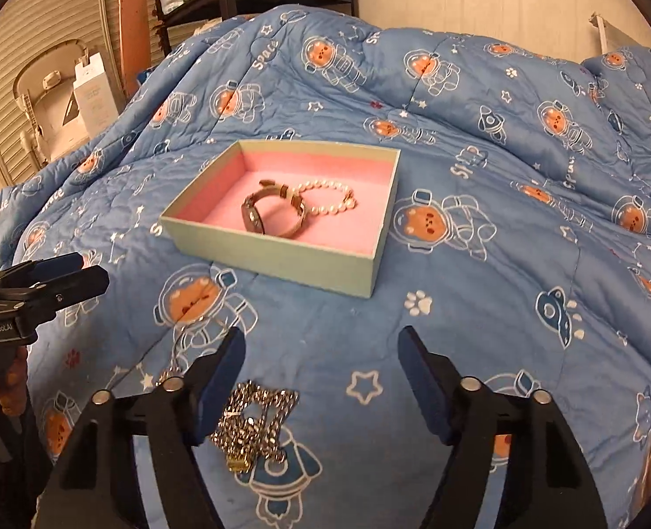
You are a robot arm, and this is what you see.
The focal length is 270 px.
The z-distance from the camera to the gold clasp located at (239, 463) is 0.121m.
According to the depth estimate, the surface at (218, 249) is 0.219m from the camera.
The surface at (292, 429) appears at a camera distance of 0.138m.
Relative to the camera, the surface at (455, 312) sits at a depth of 0.183m.
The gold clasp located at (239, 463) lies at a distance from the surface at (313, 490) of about 0.045m.
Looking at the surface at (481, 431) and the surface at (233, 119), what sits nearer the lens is the surface at (481, 431).
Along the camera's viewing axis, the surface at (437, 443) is 0.125m out.
